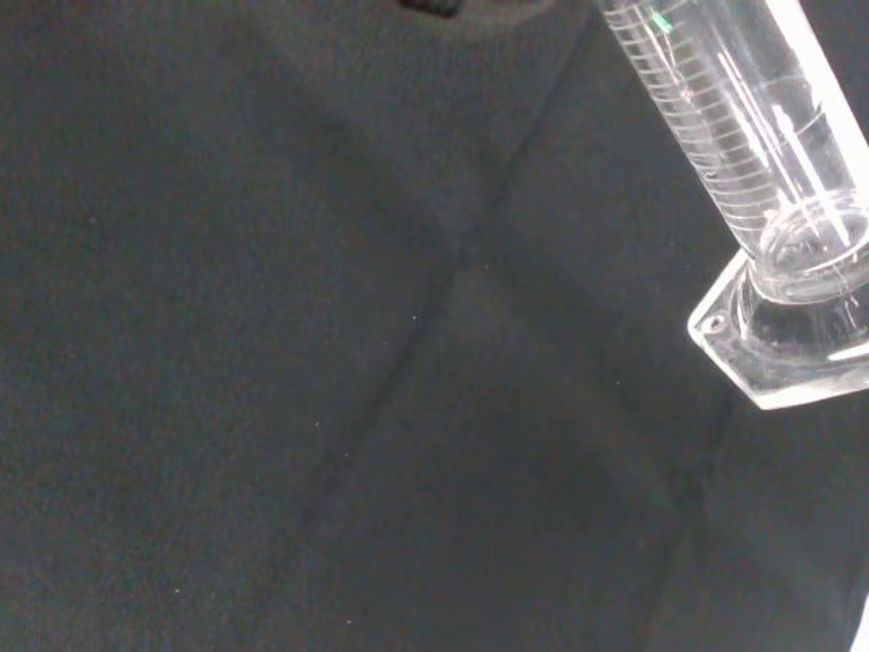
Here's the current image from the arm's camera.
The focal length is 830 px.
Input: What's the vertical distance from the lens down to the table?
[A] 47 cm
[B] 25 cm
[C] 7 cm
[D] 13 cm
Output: [B]
